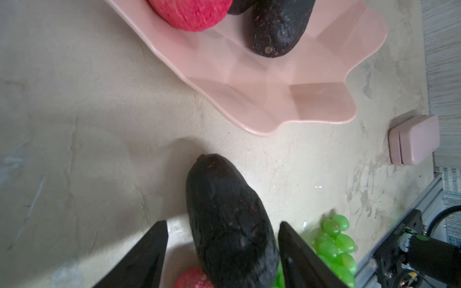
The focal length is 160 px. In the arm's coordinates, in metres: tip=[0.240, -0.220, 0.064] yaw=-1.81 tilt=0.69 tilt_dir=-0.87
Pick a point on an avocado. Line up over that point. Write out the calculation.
Avocado: pixel (219, 199)
Spot straight below the gripper: (220, 232)
Offset right in the image ≈ 0.002 m
Offset up in the image ≈ 0.016 m
Image right, in the arm's axes = (cos(yaw), sin(yaw)) = (cos(-1.81), sin(-1.81)) = (-0.237, -0.972)
Image up, in the arm's axes = (-sin(yaw), cos(yaw)) = (0.972, -0.237)
Move = offset right × image right + offset up × image up = 0.002 × (-0.237, -0.972) + 0.016 × (0.972, -0.237) = (0.015, -0.006) m
Target = tip + move = (0.240, -0.220) + (0.015, -0.006) = (0.255, -0.226) m
Distance to move = √(0.015² + (-0.006)²) = 0.016 m
Lined up already (within 0.02 m)? 0.016 < 0.02, so yes
